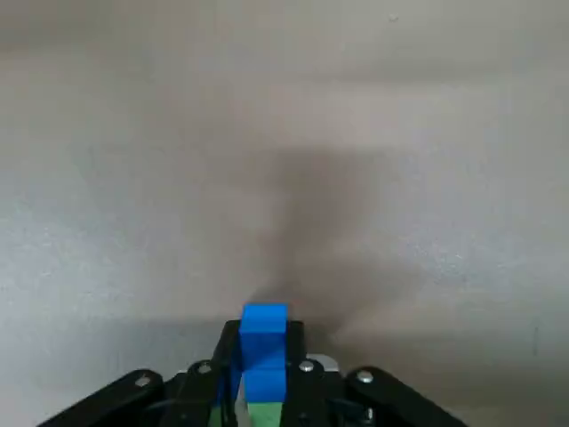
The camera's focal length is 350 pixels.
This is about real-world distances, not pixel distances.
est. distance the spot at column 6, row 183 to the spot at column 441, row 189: 182 mm
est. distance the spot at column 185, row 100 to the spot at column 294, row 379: 106 mm
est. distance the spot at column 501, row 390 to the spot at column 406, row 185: 115 mm
